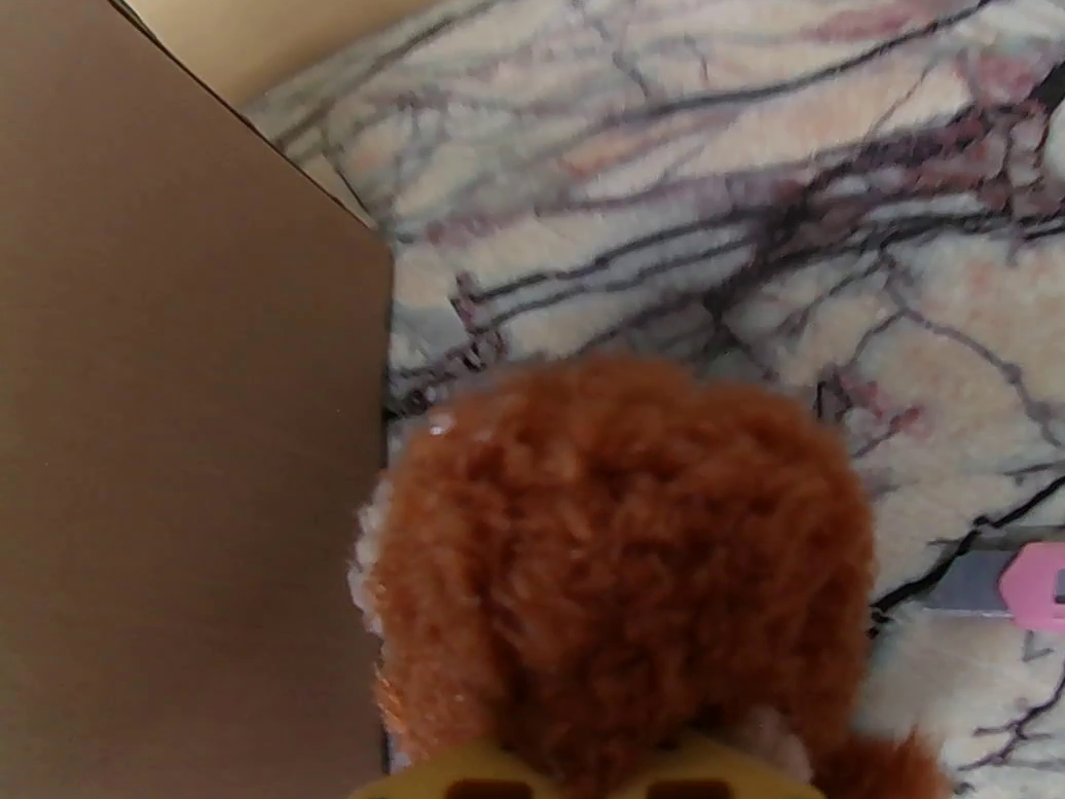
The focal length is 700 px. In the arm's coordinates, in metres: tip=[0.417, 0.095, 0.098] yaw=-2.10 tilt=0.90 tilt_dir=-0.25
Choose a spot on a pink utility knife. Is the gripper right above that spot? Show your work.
Pink utility knife: pixel (1030, 591)
Spot straight below the gripper: (607, 676)
Offset right in the image ~ 0.088 m
Offset up in the image ~ 0.000 m
Image right, in the arm's axes = (cos(yaw), sin(yaw)) = (cos(-2.10), sin(-2.10)) = (-0.505, -0.863)
Image up, in the arm's axes = (-sin(yaw), cos(yaw)) = (0.863, -0.505)
Move = offset right * image right + offset up * image up = 0.088 * (-0.505, -0.863) + 0.000 * (0.863, -0.505) = (-0.044, -0.076) m
New position = tip + move = (0.417, 0.095) + (-0.044, -0.076) = (0.373, 0.019) m
Distance to move = sqrt((-0.044)**2 + (-0.076)**2) = 0.088 m
Lined up (within 0.02 m)? 0.088 >= 0.02, so no
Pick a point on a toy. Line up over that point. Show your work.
Toy: pixel (610, 555)
Spot straight below the gripper: (607, 676)
Offset right in the image ~ 0.005 m
Offset up in the image ~ 0.017 m
Image right, in the arm's axes = (cos(yaw), sin(yaw)) = (cos(-2.10), sin(-2.10)) = (-0.505, -0.863)
Image up, in the arm's axes = (-sin(yaw), cos(yaw)) = (0.863, -0.505)
Move = offset right * image right + offset up * image up = 0.005 * (-0.505, -0.863) + 0.017 * (0.863, -0.505) = (0.012, -0.013) m
New position = tip + move = (0.417, 0.095) + (0.012, -0.013) = (0.429, 0.082) m
Distance to move = sqrt(0.012**2 + (-0.013)**2) = 0.018 m
Already lined up (within 0.02 m)? 0.018 < 0.02, so yes
